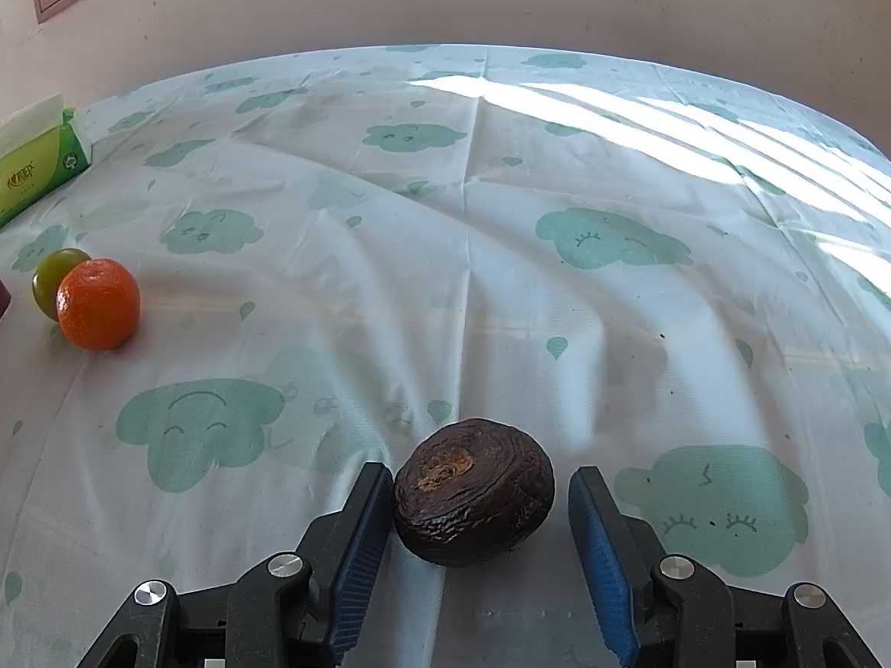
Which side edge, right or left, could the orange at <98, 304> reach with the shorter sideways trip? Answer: left
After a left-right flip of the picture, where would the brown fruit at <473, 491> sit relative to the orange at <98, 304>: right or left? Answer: left
